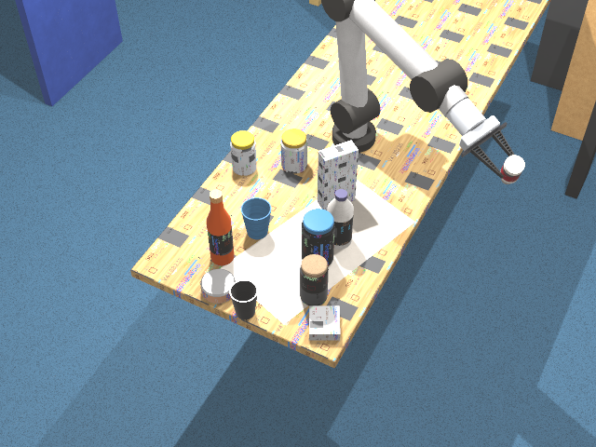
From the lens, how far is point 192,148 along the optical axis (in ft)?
11.659

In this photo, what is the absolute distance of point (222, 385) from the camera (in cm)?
283.3

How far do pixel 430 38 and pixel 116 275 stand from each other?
4.466 feet

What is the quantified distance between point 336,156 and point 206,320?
1.040m

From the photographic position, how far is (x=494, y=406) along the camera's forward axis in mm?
2778

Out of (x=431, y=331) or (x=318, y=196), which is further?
(x=431, y=331)

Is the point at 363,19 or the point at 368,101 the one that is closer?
the point at 363,19

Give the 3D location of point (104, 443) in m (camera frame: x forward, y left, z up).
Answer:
(2.698, 0.595, -0.678)

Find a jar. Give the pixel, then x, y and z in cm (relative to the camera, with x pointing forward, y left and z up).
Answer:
(243,153), at (232.9, 14.5, 18.7)

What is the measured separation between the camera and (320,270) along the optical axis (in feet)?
6.637

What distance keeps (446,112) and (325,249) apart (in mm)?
434

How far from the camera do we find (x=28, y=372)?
2865 millimetres

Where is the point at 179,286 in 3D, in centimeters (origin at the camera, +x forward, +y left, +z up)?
(215.4, 29.2, -15.4)

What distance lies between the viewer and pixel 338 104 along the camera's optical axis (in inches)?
93.38

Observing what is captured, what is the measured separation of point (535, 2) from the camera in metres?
2.928

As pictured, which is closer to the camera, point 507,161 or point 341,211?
point 507,161

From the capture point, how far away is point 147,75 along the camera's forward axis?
12.651ft

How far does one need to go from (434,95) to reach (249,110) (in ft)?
5.746
